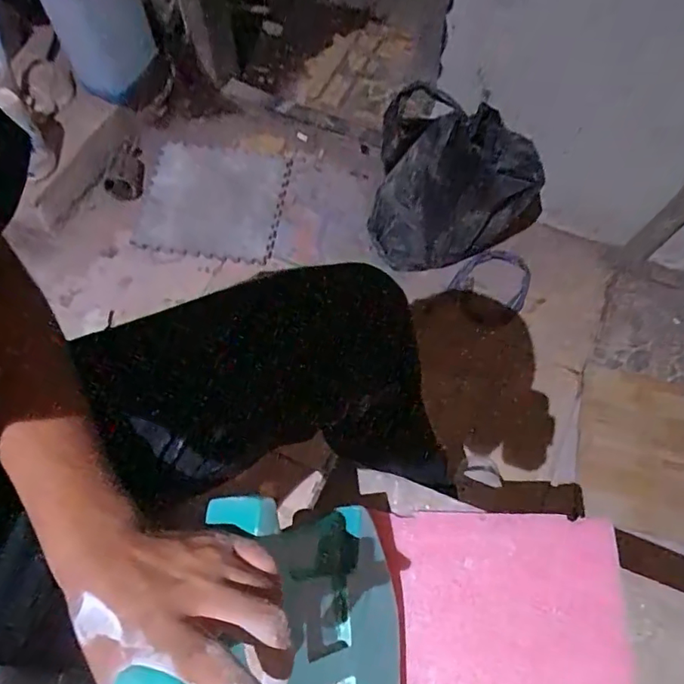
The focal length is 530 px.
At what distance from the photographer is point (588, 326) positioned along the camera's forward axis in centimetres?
110.3

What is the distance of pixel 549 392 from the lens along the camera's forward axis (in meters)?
1.032

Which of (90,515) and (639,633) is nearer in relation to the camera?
(90,515)

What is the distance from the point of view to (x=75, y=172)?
1197 mm

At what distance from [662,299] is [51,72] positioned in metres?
1.332

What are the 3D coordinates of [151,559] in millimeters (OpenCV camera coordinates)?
(-105, 121, 282)

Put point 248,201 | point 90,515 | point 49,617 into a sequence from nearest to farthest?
1. point 90,515
2. point 49,617
3. point 248,201

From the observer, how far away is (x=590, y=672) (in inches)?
18.14

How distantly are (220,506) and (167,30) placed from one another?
4.012 ft

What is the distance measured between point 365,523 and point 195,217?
3.069 ft

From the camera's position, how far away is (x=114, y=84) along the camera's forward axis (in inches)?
47.43

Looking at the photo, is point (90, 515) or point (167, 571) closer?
point (167, 571)

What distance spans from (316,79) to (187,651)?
134.4cm

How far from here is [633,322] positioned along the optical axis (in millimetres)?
1099

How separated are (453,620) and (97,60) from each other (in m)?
1.238

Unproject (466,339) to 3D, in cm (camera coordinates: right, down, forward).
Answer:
(25.7, 0.2, 109.6)

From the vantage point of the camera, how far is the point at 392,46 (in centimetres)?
144.9

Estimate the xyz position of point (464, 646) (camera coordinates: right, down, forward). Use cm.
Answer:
(11.9, 29.8, 47.8)

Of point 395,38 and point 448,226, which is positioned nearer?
point 448,226

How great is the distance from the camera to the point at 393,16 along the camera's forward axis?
1.359 m

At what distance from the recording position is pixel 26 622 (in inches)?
14.66

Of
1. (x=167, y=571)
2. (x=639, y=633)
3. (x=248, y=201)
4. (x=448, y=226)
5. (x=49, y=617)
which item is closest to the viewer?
(x=167, y=571)

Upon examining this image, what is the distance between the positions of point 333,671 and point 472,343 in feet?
2.677
